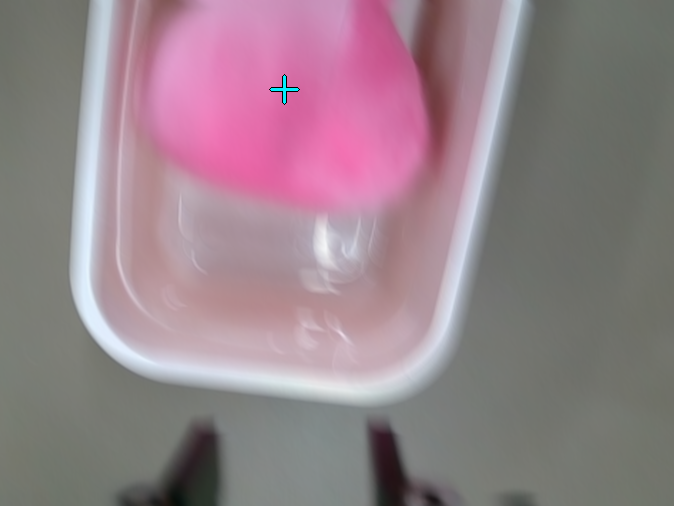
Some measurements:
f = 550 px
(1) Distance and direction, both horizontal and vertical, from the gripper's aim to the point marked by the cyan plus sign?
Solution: 0.013 metres left, then 0.134 metres up.
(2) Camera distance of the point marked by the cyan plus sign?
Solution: About 0.310 metres.
